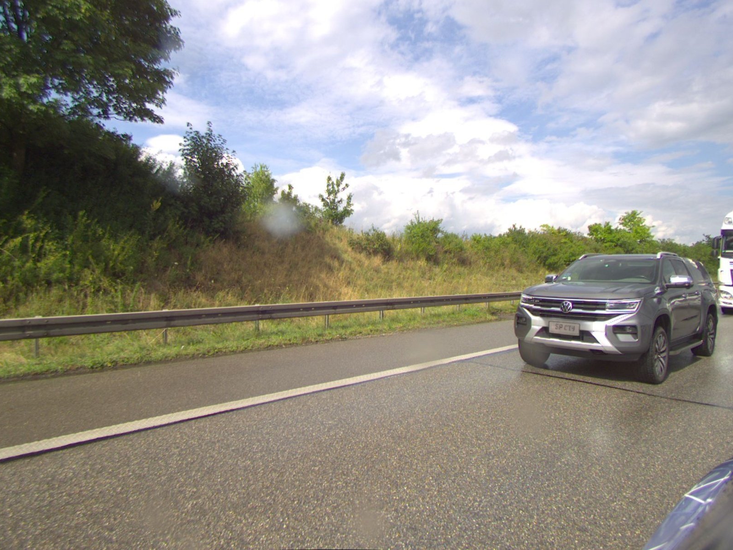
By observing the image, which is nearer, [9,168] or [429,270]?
[9,168]

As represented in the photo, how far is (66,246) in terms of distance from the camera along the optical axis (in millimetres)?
10755

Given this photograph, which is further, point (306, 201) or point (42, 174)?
point (306, 201)

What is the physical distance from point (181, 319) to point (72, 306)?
3.49 meters

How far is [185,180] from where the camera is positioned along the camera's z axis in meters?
14.1

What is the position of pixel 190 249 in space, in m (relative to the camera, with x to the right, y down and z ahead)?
(-5.23, -0.74, 13.14)

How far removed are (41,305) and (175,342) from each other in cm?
347

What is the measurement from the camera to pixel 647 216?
59.1 metres

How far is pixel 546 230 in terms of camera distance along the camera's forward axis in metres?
43.3

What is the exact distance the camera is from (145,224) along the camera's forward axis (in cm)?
1310

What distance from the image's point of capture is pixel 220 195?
1478 centimetres

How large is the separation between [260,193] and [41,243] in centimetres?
2904

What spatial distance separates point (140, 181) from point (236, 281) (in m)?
4.47

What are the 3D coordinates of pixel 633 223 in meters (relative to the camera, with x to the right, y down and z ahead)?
(33.52, -6.22, 59.78)

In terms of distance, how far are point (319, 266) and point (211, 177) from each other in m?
5.31

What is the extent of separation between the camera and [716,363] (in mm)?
7943

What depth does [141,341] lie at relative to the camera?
7.90 metres

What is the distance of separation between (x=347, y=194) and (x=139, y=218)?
539 inches

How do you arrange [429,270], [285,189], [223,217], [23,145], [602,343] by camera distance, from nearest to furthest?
[602,343] < [23,145] < [223,217] < [285,189] < [429,270]

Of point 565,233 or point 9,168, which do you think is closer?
point 9,168

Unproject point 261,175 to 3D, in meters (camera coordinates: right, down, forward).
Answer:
(-8.95, -8.13, 38.06)

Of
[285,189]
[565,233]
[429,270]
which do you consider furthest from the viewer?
[565,233]

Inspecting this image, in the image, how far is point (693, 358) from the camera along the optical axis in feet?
27.4
